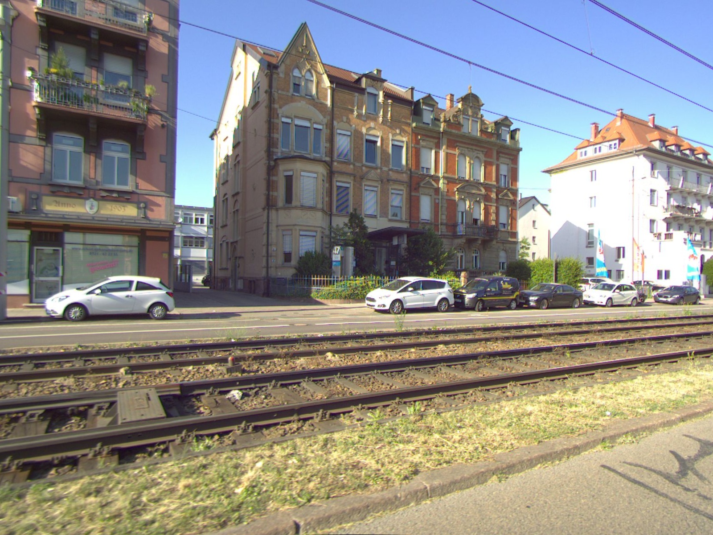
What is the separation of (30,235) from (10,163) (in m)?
2.71

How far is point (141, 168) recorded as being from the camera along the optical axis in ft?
64.0

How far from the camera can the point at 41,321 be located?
13415 millimetres

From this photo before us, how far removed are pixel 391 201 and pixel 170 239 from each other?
18.0 m

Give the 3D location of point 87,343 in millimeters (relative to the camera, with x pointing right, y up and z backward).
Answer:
(-5178, -1401, -8433)

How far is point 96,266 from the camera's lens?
61.3ft

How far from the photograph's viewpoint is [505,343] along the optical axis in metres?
9.64

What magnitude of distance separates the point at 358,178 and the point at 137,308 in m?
19.8

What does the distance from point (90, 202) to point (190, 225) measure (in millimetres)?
49015

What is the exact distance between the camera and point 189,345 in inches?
332

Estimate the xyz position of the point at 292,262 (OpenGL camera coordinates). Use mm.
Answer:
(-4072, 290, -27885)

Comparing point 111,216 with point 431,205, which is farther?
point 431,205

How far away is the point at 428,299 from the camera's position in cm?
2180

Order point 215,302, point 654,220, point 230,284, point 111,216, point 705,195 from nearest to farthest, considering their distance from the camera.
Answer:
1. point 111,216
2. point 215,302
3. point 230,284
4. point 654,220
5. point 705,195

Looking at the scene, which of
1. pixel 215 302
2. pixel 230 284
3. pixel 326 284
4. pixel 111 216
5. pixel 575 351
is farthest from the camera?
pixel 230 284

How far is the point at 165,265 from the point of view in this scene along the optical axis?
19945 millimetres

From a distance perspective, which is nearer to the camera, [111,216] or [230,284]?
[111,216]

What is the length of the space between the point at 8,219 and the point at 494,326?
18.3m

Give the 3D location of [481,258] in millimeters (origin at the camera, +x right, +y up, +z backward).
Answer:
(10799, 705, -37818)

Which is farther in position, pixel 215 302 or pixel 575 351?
pixel 215 302

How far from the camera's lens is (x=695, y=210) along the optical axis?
57.8 meters

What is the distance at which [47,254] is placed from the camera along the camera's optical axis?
727 inches

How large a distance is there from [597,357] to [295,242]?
2171 centimetres
